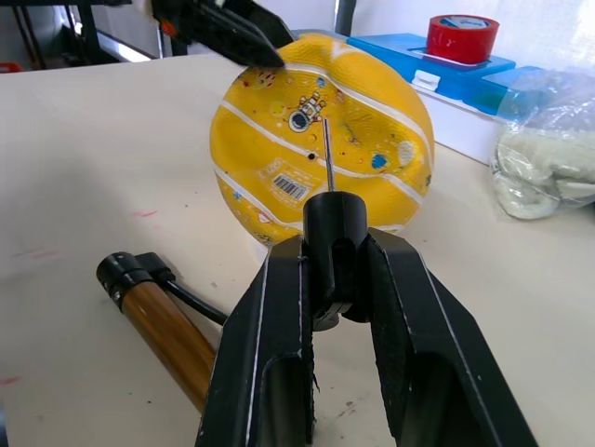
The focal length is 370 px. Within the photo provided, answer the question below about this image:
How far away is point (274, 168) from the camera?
0.284 meters

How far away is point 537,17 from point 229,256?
0.713 meters

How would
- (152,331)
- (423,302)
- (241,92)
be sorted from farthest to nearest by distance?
1. (241,92)
2. (152,331)
3. (423,302)

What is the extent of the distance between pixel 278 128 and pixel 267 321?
24.1cm

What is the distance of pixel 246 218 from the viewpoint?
0.857 ft

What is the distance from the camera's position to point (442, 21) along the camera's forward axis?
0.542m

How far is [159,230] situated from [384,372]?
29.5cm

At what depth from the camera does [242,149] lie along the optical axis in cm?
28.6

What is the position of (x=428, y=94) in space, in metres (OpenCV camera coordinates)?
(0.181, -0.174, 0.503)

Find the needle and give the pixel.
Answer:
[327,155]

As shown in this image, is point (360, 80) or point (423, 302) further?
point (360, 80)

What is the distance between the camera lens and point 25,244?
1.004 feet

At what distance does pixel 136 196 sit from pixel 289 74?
0.660ft

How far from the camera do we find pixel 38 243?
308mm

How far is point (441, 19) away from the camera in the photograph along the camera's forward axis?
21.94 inches

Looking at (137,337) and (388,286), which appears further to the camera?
(137,337)

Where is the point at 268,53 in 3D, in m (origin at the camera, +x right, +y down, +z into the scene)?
(-0.020, -0.120, 0.262)

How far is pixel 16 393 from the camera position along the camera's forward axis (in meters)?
0.213
